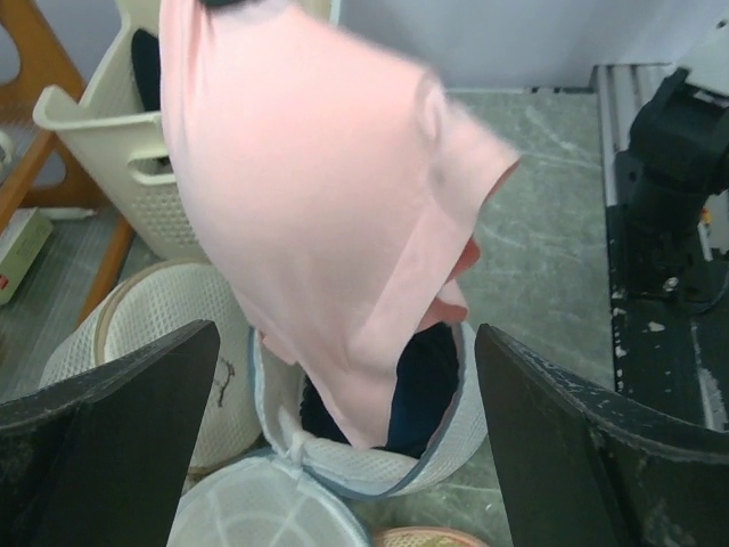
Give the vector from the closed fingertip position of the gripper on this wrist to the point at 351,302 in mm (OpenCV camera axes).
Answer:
(1, -9, 15)

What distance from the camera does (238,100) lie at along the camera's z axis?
150 mm

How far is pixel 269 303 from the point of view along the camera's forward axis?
6.86 inches

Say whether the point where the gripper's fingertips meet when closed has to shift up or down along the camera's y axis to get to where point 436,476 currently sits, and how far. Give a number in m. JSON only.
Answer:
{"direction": "down", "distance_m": 0.102}

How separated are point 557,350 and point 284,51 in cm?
36.0

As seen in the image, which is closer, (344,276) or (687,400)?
(344,276)

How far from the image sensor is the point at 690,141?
1.229 ft

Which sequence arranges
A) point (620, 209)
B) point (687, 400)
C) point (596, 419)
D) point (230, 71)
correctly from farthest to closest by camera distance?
point (620, 209) > point (687, 400) > point (230, 71) > point (596, 419)

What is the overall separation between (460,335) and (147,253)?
16.55 inches

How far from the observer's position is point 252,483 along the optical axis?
328 millimetres

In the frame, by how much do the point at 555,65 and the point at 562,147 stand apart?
18.2cm

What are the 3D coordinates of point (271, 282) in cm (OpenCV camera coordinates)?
(-3.1, 0.3, 16.7)

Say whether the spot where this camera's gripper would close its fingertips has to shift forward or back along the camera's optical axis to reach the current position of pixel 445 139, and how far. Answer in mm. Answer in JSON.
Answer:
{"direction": "back", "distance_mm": 19}

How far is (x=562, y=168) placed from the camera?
559 millimetres

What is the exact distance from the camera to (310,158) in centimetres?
14.4

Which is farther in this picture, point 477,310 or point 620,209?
point 620,209

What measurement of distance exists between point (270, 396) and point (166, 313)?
10.0cm

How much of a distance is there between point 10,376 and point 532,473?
552mm

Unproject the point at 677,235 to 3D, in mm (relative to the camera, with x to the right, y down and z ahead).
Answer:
(297, -36, 462)

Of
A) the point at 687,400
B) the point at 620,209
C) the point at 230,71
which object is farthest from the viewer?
the point at 620,209

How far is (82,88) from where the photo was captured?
502 millimetres

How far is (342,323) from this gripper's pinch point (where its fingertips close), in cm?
2.1

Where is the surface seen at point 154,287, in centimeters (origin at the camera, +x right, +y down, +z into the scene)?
(-15.1, 1.0, 35.2)

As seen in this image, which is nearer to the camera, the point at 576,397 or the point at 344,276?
the point at 576,397

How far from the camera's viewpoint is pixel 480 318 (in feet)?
1.487

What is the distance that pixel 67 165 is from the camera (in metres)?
0.577

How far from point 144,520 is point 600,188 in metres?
0.544
